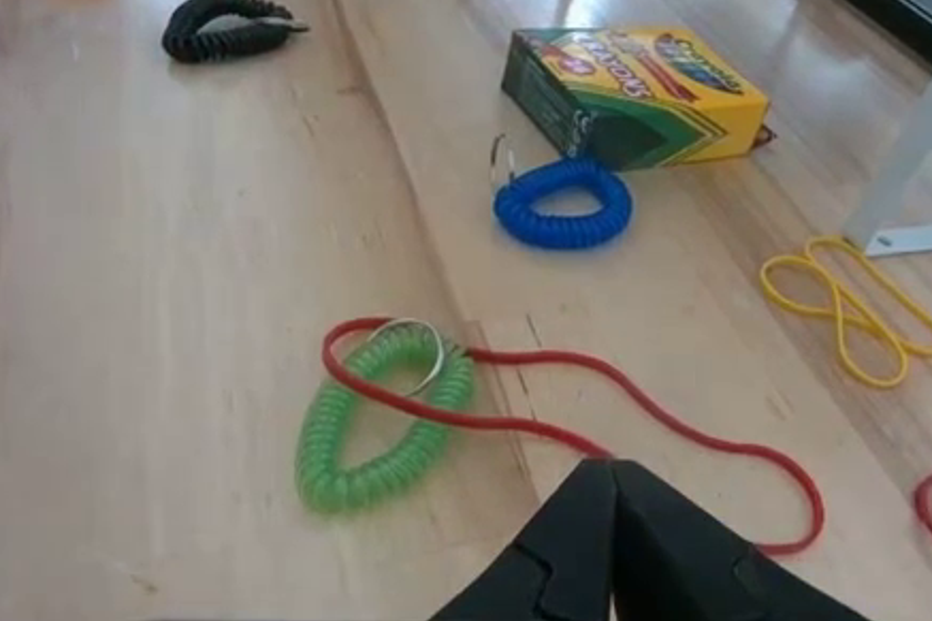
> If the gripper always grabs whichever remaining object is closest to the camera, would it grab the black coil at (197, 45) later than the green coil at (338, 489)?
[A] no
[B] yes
B
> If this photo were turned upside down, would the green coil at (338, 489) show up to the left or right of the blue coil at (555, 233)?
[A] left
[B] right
B
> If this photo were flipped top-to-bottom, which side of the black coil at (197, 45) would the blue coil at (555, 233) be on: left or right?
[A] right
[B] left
A
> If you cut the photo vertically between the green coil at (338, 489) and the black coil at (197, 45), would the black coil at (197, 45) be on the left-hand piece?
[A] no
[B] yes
B
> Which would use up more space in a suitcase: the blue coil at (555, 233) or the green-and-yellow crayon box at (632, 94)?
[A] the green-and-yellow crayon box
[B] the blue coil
A
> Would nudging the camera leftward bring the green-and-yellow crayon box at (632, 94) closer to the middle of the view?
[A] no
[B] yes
A
